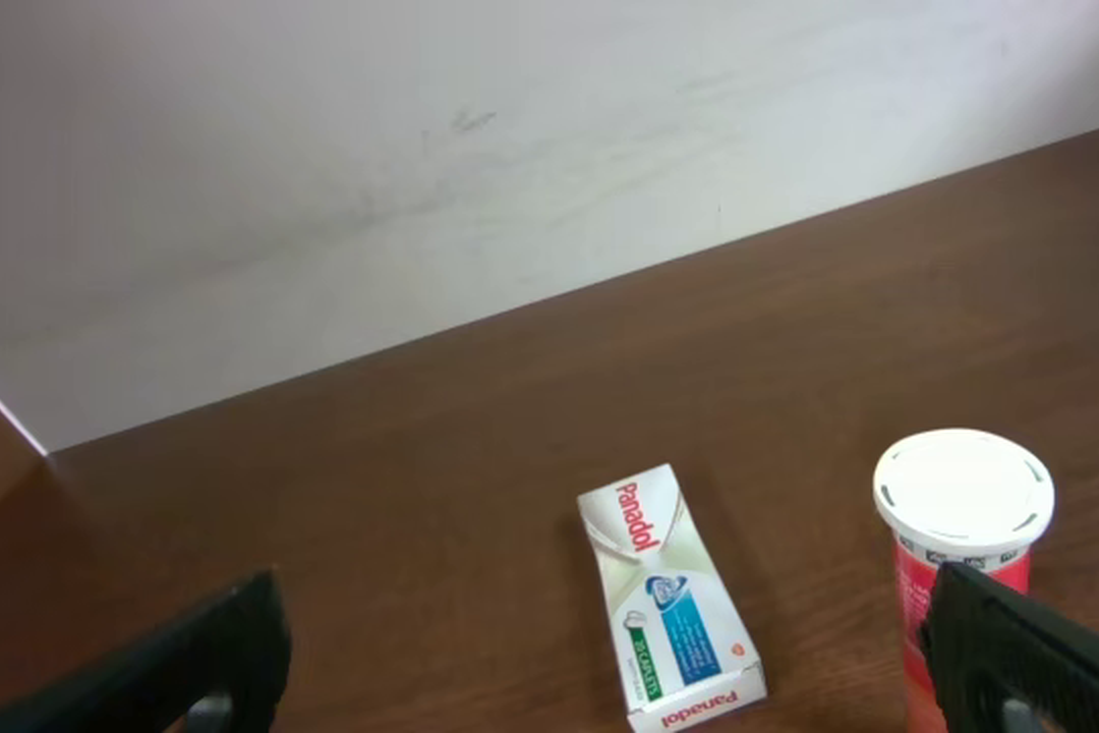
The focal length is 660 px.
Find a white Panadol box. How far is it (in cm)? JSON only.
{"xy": [684, 650], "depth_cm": 24.7}
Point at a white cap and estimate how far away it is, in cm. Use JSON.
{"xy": [961, 481], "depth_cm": 14.3}
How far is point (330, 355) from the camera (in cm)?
63.9
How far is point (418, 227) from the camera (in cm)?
58.8
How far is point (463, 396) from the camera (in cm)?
51.9
